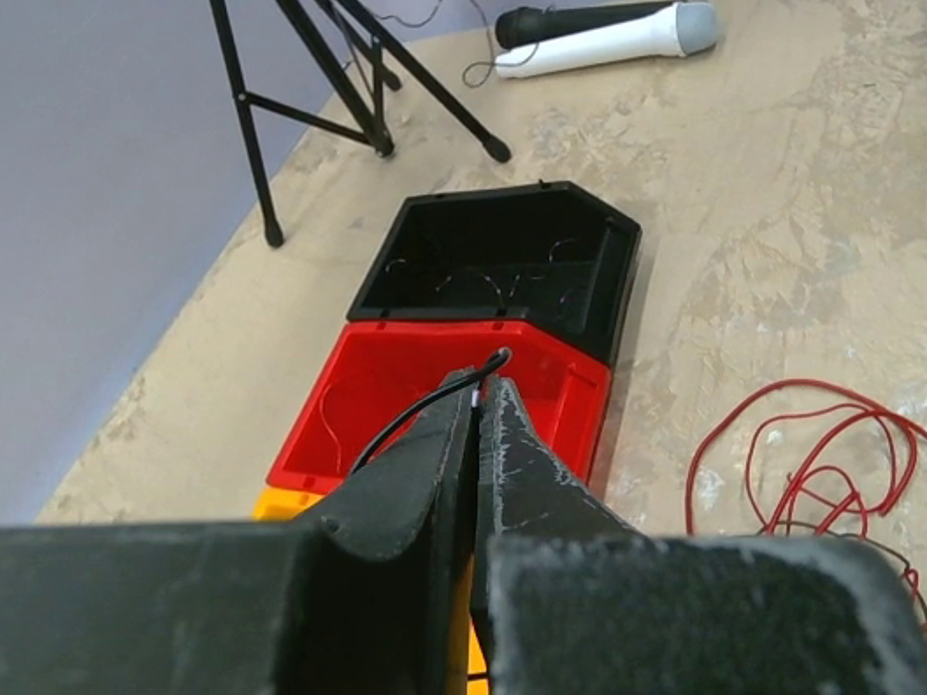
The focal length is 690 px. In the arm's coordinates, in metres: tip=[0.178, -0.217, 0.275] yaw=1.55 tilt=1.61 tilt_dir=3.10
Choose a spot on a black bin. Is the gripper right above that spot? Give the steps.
Black bin: pixel (539, 255)
Spot straight below the gripper: (714, 685)
Gap right in the picture ≈ -0.069 m
Gap up in the picture ≈ 0.302 m
Picture right, in the arm's axes = (cos(yaw), sin(yaw)) = (cos(1.55), sin(1.55)) = (0.021, 1.000)
Picture up, in the arm's axes = (-sin(yaw), cos(yaw)) = (-1.000, 0.021)
Move = gap right · picture right + gap up · picture up = -0.069 · (0.021, 1.000) + 0.302 · (-1.000, 0.021) = (-0.303, -0.063) m
Goal = tip + move = (0.178, -0.217) + (-0.303, -0.063) = (-0.125, -0.280) m
Length of the move = √((-0.303)² + (-0.063)²) = 0.309 m
Lined up (within 0.02 m)? 0.309 ≥ 0.02, so no
